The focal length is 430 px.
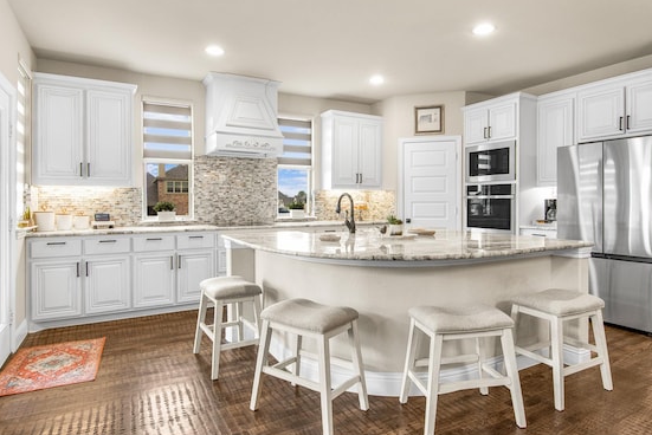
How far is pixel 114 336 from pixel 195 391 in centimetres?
161

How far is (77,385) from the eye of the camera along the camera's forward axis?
2911mm

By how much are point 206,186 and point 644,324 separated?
16.0ft

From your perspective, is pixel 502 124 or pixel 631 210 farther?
pixel 502 124

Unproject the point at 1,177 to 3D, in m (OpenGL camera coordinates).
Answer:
(-2.42, 0.30, -3.31)

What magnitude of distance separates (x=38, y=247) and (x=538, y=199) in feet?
17.8

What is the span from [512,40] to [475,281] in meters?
2.57

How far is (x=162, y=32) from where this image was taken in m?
3.85

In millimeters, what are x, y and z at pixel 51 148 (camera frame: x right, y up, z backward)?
(-2735, 693, -4393)

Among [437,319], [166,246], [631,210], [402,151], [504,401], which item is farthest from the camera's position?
[402,151]

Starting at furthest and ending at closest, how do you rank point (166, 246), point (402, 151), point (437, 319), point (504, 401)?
point (402, 151)
point (166, 246)
point (504, 401)
point (437, 319)

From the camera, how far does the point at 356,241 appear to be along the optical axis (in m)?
3.10

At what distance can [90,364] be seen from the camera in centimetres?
327

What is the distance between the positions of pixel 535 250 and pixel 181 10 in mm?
3124

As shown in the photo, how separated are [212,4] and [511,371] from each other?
10.6 feet

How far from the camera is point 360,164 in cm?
627

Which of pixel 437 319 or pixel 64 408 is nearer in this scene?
pixel 437 319

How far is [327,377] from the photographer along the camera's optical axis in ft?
7.25

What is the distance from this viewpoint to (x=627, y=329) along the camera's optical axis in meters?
3.89

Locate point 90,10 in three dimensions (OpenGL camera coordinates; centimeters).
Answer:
(-184, 163, -342)

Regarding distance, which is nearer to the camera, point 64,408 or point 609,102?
point 64,408

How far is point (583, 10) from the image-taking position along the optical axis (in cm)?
331

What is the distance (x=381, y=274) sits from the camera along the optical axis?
263 centimetres
